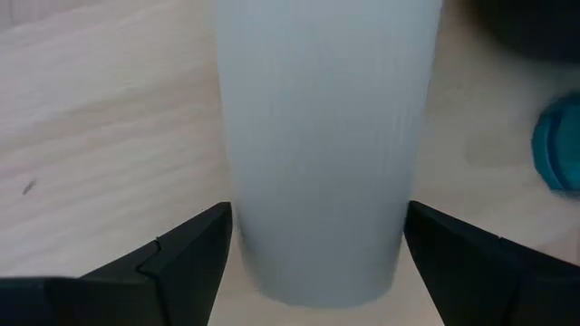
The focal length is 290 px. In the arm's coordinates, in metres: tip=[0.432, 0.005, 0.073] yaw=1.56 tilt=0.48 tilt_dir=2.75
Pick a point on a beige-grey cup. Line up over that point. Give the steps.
Beige-grey cup: pixel (317, 136)
Where the gripper would land: (319, 217)
Offset right in the picture ≈ -0.008 m
Offset up in the picture ≈ 0.025 m
Picture right, in the arm's axes = (cos(yaw), sin(yaw)) = (cos(1.56), sin(1.56)) = (0.011, 1.000)
Picture up, in the arm's axes = (-sin(yaw), cos(yaw)) = (-1.000, 0.011)
Move = offset right × picture right + offset up × picture up = -0.008 × (0.011, 1.000) + 0.025 × (-1.000, 0.011) = (-0.025, -0.008) m
New position = tip + move = (0.432, 0.005) + (-0.025, -0.008) = (0.407, -0.003) m
Length of the move = √((-0.025)² + (-0.008)²) = 0.026 m
Lined up before moving (within 0.02 m)? 0.026 ≥ 0.02, so no
